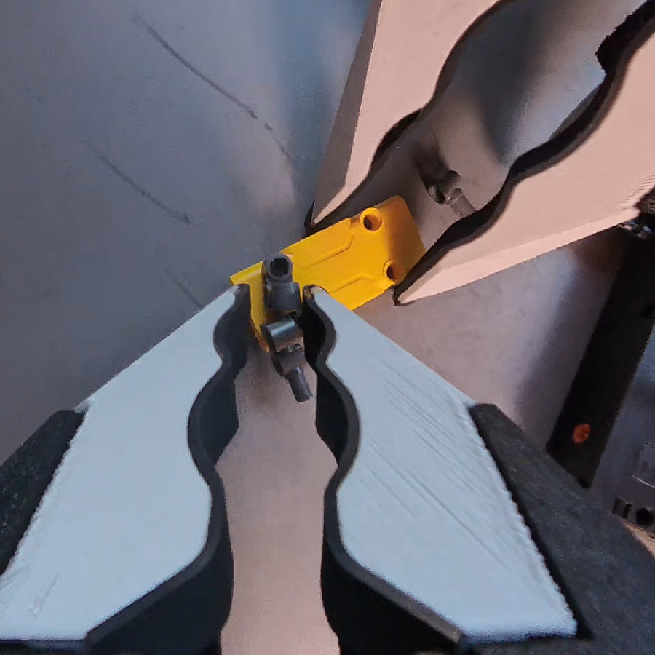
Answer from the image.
- camera depth of pixel [177, 78] (meters): 0.167
- pixel [322, 57] depth (meters): 0.179
- farther of pixel [163, 578] and pixel [287, 381]: pixel [287, 381]
- pixel [348, 411]/pixel [153, 303] farther from lens: pixel [153, 303]
- pixel [34, 177] camera depth (meters): 0.155
- spatial distance pixel [153, 303] to pixel [287, 381] (meters): 0.044
